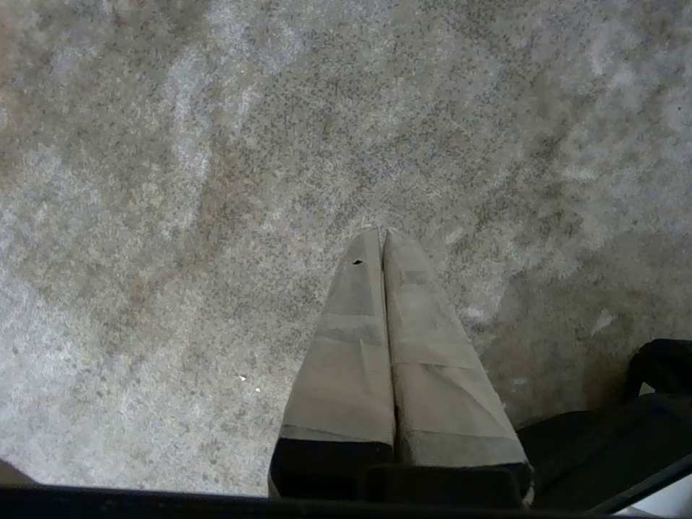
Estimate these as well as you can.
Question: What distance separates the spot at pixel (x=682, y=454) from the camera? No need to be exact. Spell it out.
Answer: twelve inches

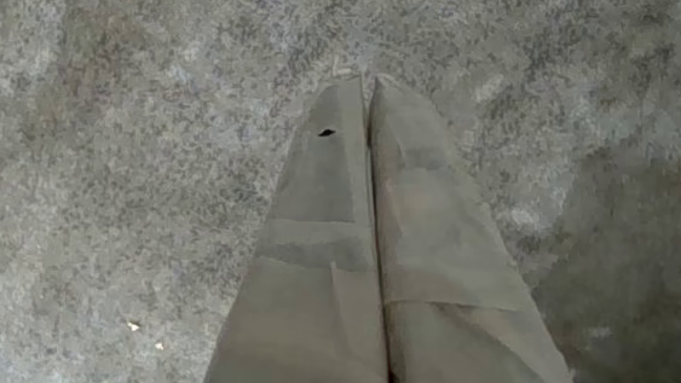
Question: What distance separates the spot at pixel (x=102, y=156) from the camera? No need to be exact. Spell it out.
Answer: twenty inches

